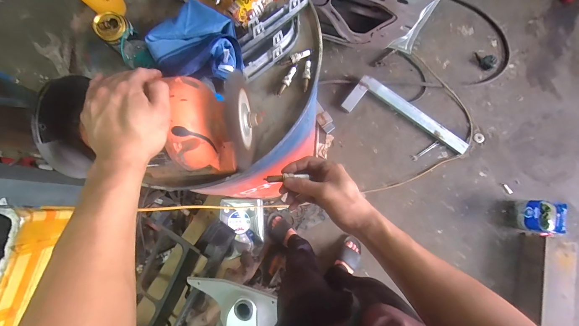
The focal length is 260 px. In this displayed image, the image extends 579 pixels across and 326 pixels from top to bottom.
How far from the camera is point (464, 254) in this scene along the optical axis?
1.310m

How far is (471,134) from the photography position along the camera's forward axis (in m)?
1.413

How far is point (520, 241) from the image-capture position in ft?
4.180

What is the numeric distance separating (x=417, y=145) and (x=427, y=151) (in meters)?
0.058

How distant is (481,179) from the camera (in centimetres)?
137.0

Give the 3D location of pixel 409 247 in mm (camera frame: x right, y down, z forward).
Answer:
(160, 113, 352)

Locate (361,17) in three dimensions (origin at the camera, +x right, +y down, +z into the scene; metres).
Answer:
(0.344, -0.697, 1.257)

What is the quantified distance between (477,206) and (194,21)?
1.511m

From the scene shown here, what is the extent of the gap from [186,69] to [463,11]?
1759 mm

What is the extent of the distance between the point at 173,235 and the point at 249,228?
34.8 cm

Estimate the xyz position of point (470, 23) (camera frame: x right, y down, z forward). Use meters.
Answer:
(1.073, -0.825, 1.556)

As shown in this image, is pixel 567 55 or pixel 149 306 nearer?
pixel 149 306

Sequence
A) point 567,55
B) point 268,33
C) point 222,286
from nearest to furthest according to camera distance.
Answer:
point 268,33 < point 222,286 < point 567,55

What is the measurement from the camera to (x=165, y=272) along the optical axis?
1.331m

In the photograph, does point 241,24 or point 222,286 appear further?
point 222,286

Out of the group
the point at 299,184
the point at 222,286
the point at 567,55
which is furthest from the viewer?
the point at 567,55

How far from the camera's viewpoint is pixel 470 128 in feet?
4.636

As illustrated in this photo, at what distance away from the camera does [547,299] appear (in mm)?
1161

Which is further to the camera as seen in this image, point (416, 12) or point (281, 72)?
point (416, 12)

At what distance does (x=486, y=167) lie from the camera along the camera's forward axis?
137.7 cm

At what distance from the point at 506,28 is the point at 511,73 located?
0.941ft

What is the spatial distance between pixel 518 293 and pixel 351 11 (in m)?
1.587

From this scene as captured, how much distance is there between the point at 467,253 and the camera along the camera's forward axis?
1.311 m
